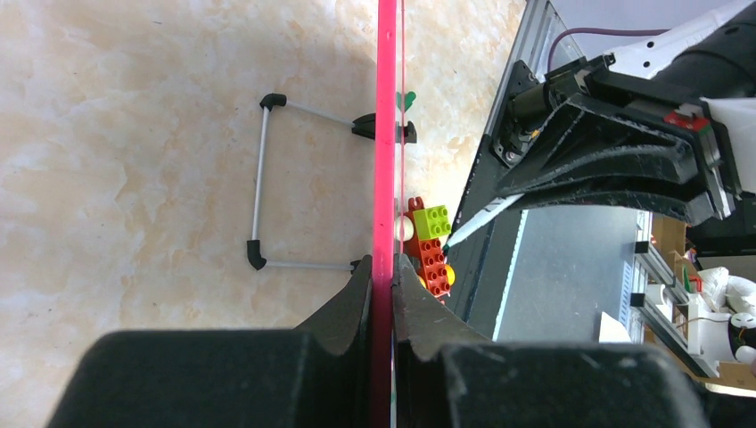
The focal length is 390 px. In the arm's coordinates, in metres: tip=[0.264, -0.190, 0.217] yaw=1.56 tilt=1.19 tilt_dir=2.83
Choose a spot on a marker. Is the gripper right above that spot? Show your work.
Marker: pixel (499, 204)
Spot straight below the gripper: (237, 282)
Offset right in the image ≈ 0.141 m
Offset up in the image ≈ 0.055 m
Image right, in the arm's axes = (cos(yaw), sin(yaw)) = (cos(1.56), sin(1.56)) = (0.011, 1.000)
Image up, in the arm's axes = (-sin(yaw), cos(yaw)) = (-1.000, 0.011)
Move = offset right × image right + offset up × image up = 0.141 × (0.011, 1.000) + 0.055 × (-1.000, 0.011) = (-0.053, 0.142) m
Goal = tip + move = (0.264, -0.190) + (-0.053, 0.142) = (0.211, -0.048) m
Length of the move = √((-0.053)² + 0.142²) = 0.152 m
Lined up (within 0.02 m)? 0.152 ≥ 0.02, so no
